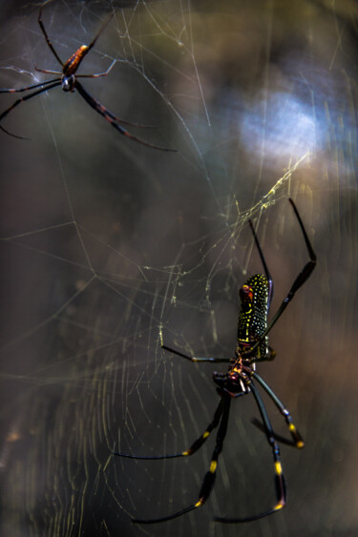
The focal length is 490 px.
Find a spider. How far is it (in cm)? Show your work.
Position in the image: (245, 380)
Edge pixels: (217, 520), (291, 199)
Apparent span = sqrt((291 - 217)^2 + (520 - 199)^2) = 329 px
Physical span: about 10.0 cm
Distance from the camera = focal length * physical span / apparent span = 490 * 10.0 / 329 = 14.9 cm
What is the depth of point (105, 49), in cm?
21.0
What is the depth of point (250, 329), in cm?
14.3
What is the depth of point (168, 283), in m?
0.208
